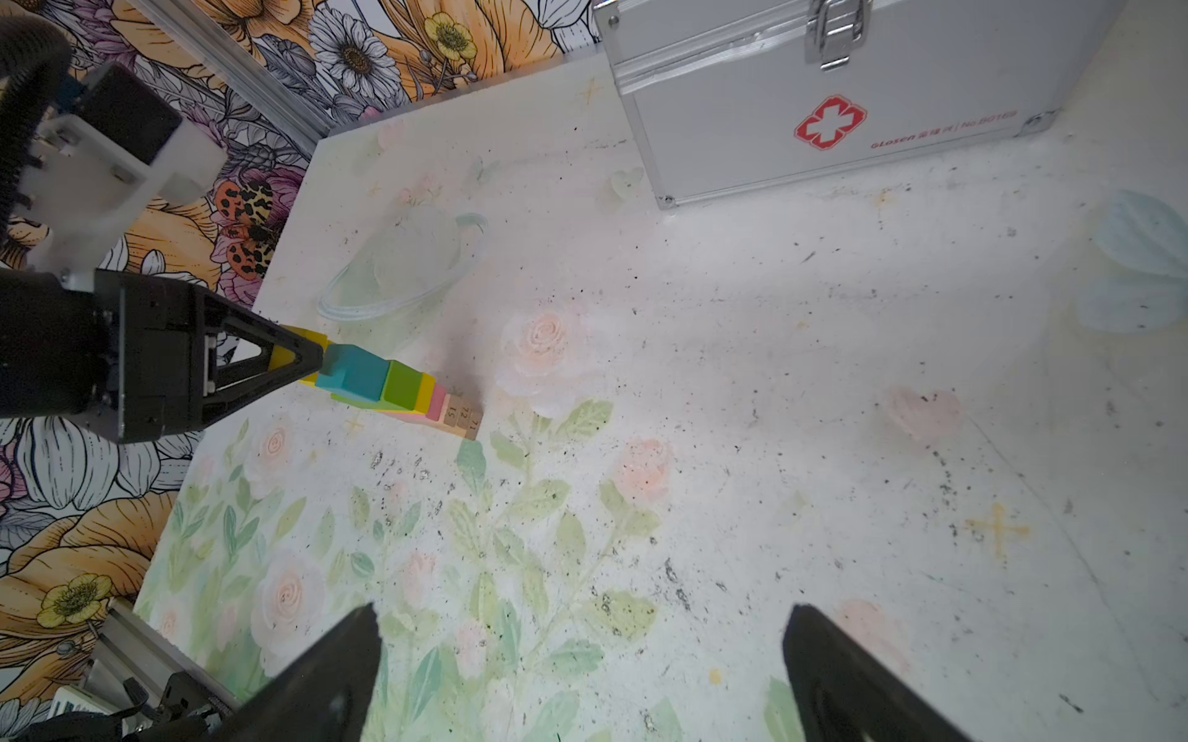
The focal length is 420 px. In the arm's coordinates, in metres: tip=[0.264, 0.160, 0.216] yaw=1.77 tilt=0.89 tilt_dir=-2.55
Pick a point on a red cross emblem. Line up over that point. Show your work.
Red cross emblem: at (830, 122)
Where the gripper would land: (714, 576)
Error right in the picture ≈ 0.110 m
Error up in the picture ≈ 0.263 m
Picture right, in the arm's axes = (cos(yaw), sin(yaw)) = (cos(1.77), sin(1.77)) = (-0.198, 0.980)
Picture up, in the arm's axes = (-sin(yaw), cos(yaw)) = (-0.980, -0.198)
Move = error right × picture right + error up × picture up = 0.110 × (-0.198, 0.980) + 0.263 × (-0.980, -0.198) = (-0.280, 0.056) m
Goal = tip + move = (0.264, 0.160) + (-0.280, 0.056) = (-0.016, 0.216) m
Distance to move = √((-0.280)² + 0.056²) = 0.286 m
Lined up before the move (within 0.02 m)? 0.286 ≥ 0.02, so no
